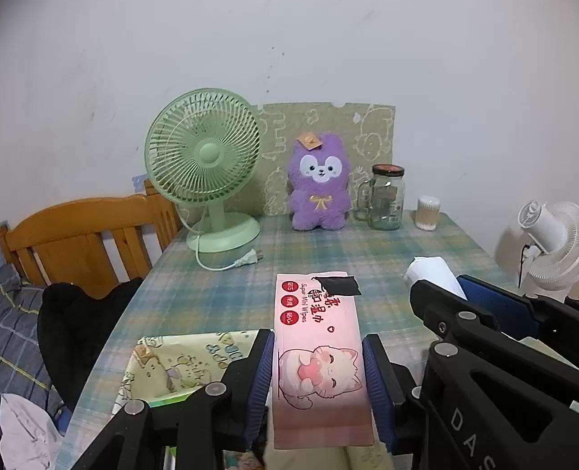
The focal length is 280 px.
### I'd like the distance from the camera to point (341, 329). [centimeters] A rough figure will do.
Around 12 cm

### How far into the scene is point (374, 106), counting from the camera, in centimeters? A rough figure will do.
Around 60 cm

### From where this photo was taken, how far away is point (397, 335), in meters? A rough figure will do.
Around 0.33 m

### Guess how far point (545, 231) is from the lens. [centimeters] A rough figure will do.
Around 52 cm

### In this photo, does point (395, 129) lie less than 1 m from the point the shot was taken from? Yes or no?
Yes

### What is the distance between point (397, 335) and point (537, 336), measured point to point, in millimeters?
Around 272 mm

